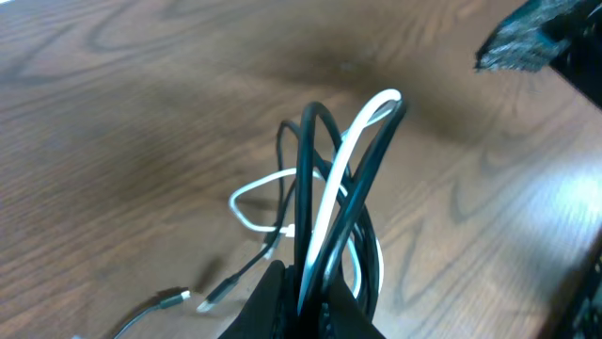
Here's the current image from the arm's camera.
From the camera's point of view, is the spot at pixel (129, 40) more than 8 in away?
yes

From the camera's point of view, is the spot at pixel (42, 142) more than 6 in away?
yes

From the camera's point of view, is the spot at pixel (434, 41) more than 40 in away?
no

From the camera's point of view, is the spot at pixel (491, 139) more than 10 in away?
yes

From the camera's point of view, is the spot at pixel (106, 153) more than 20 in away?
no

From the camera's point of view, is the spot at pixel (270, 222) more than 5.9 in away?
yes

